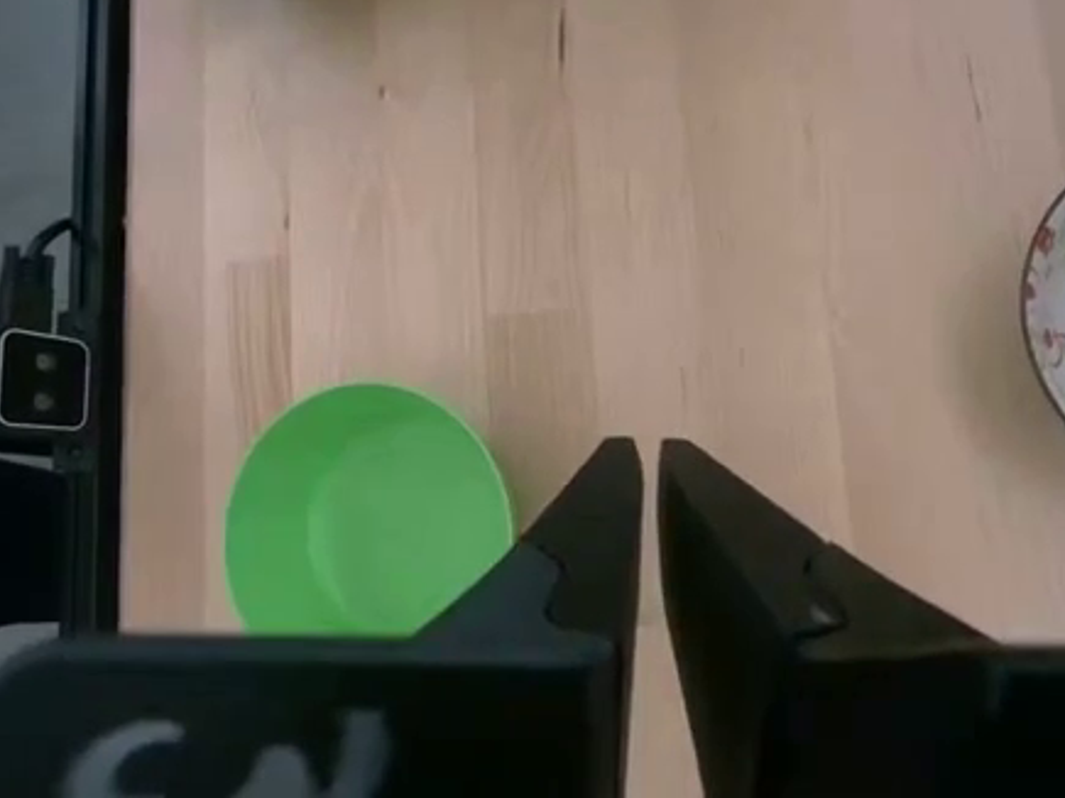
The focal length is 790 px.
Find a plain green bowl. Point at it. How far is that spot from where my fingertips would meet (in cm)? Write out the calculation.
Where the fingertips would meet: at (654, 494), depth ≈ 10.9 cm
Plain green bowl: at (368, 525), depth ≈ 34.4 cm
Forward = object depth − fingertip depth = 34.4 − 10.9 = 23.5 cm
Right of the fingertips ≈ -10.2 cm
Down from the fingertips ≈ 5.4 cm
Total distance = √(forward² + right² + down²) = √(23.5² + (-10.2)² + 5.4²) = 26.2 cm
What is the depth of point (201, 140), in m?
0.396
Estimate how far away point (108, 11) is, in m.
0.415
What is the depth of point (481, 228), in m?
0.354
